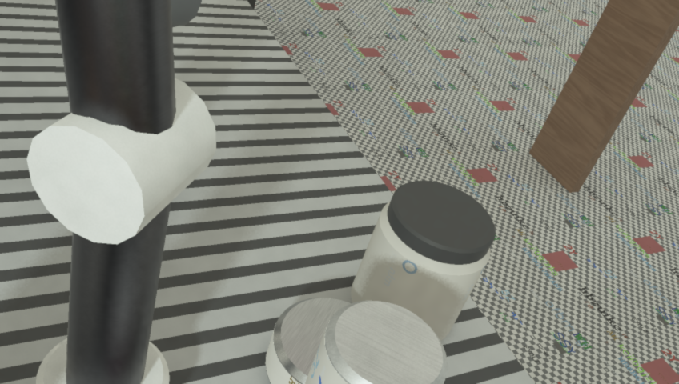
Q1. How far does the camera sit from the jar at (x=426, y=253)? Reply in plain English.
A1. That's 469 millimeters.

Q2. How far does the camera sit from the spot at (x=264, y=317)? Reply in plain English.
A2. That's 510 millimeters.

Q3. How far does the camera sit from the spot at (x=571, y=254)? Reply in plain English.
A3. That's 1810 millimeters.

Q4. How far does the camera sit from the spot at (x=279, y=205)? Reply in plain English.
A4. That's 618 millimeters.

